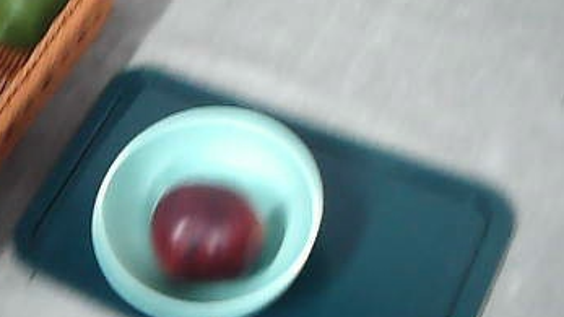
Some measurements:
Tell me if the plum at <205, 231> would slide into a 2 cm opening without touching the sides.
No.
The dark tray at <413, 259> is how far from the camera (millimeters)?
Approximately 412 mm.
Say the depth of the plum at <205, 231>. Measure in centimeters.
Approximately 37.7 cm.
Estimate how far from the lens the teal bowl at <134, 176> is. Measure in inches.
Approximately 16.3 in.
